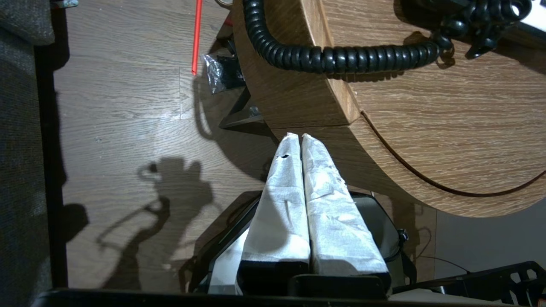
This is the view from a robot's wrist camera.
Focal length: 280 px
Q: distance camera the surface at (134, 201)
No need to be exact. Say it as you would aloud.
A: Seventy-seven centimetres.
Q: Along the viewing direction, how far away is the surface at (76, 244)? No need to be exact. Say it as you would aloud.
A: Seventy-three centimetres.
Q: What is the distance between the camera and the plastic wrapper at pixel (213, 74)? No need to be exact. Say it as you would aloud.
A: Eighty-four centimetres.
